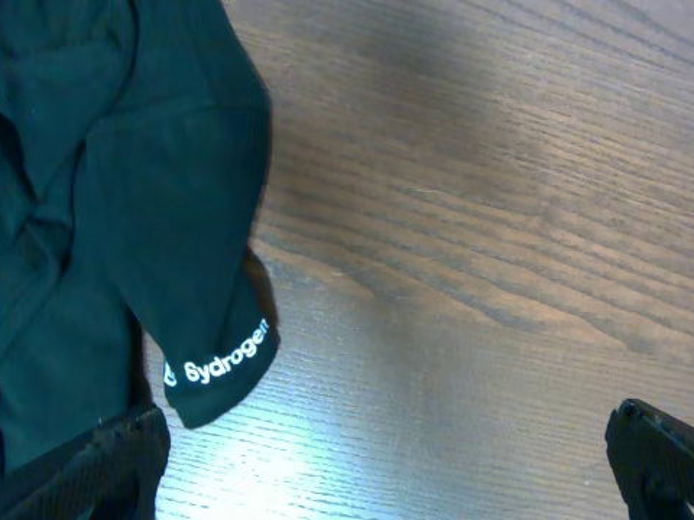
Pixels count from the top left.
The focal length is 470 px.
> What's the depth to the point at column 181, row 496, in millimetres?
256 millimetres
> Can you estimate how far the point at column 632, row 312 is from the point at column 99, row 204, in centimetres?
31.1 centimetres
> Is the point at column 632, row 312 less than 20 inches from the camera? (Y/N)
Y
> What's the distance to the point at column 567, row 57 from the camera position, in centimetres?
29.3 centimetres
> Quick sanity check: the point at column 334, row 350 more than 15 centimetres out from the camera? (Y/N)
Y
